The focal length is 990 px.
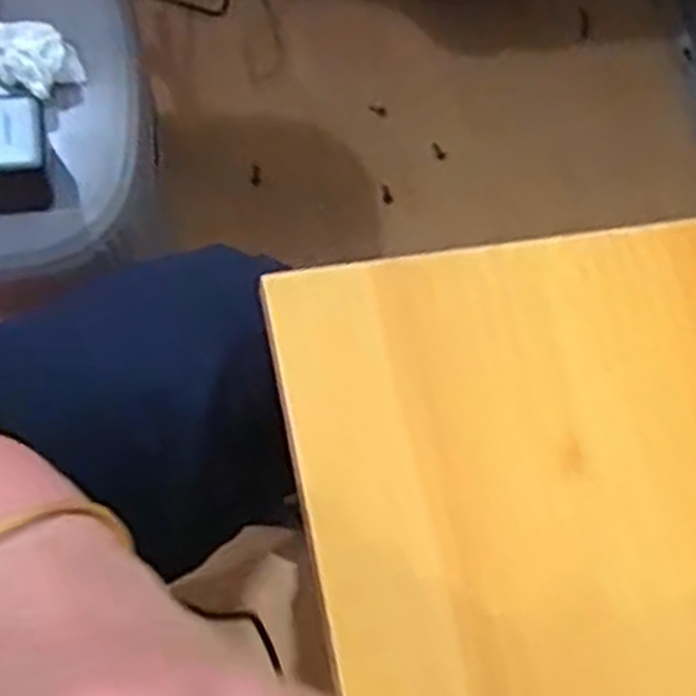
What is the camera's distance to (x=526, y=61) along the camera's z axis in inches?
41.06

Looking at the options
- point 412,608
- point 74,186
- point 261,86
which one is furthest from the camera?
point 261,86

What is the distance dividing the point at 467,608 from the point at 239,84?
70.5 centimetres

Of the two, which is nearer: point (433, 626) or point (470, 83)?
point (433, 626)

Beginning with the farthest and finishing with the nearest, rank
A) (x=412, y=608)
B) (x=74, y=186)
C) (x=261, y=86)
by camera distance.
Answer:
(x=261, y=86)
(x=74, y=186)
(x=412, y=608)

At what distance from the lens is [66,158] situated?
0.608 meters

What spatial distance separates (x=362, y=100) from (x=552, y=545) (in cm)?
69.2

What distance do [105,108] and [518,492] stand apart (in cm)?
39.1

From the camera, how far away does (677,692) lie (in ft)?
1.210

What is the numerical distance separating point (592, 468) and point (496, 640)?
76 mm

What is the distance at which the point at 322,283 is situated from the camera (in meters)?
0.391

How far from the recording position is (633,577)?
380mm

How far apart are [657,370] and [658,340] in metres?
0.012

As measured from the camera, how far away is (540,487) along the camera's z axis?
0.381 meters

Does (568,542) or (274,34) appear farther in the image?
(274,34)

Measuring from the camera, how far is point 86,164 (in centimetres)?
61.2

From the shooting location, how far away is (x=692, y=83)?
3.364ft

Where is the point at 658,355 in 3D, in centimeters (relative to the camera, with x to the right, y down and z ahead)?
(12.3, 0.3, 40.1)

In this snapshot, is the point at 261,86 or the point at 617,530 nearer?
the point at 617,530

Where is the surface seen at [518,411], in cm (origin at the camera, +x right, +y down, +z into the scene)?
(6.6, 2.5, 38.7)

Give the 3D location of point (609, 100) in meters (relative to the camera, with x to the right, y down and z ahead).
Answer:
(0.263, -0.249, 1.014)

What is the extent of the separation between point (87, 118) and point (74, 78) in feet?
0.082

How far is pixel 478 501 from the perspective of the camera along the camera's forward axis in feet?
1.228
